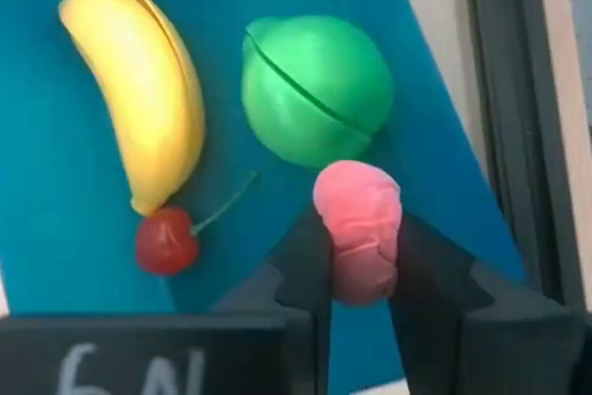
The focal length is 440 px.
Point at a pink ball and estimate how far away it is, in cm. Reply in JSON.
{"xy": [355, 190], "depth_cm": 9.4}
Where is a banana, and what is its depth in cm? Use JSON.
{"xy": [127, 40], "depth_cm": 15.1}
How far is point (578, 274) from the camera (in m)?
0.135
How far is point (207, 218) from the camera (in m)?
0.177
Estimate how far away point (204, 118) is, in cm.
16.4
